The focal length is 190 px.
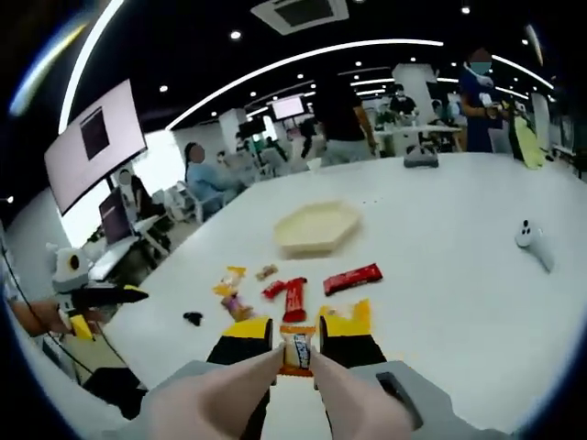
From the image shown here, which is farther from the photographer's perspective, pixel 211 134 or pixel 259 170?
pixel 211 134

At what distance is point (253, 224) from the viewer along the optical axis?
2.091 feet

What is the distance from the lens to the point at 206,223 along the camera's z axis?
2.708 feet

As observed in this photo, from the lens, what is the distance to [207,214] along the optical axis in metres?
1.91

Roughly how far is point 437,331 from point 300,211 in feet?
1.47

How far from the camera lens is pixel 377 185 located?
637 mm

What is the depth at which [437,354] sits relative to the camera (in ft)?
0.47

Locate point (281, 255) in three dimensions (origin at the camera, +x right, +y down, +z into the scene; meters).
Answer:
(-0.035, 0.063, 0.430)

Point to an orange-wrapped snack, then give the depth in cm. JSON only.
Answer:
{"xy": [297, 353], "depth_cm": 8.9}

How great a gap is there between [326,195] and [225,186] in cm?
165.8

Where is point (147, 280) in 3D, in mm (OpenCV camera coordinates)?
(-515, 182, 504)

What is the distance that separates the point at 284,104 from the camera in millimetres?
2579

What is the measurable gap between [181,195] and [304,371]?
4783 mm

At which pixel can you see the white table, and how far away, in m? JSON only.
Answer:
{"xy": [440, 303], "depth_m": 0.200}

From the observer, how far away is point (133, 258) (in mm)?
1902

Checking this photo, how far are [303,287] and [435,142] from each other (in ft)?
13.12

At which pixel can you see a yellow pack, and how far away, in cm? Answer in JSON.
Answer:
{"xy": [230, 280], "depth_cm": 37.2}

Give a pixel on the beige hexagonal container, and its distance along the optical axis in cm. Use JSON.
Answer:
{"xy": [315, 226], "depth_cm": 49.1}

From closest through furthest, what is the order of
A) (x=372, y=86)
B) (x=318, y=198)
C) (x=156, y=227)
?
1. (x=318, y=198)
2. (x=156, y=227)
3. (x=372, y=86)

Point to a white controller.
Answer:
[532, 240]

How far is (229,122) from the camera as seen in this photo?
5473 millimetres

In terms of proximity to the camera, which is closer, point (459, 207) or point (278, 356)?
point (278, 356)
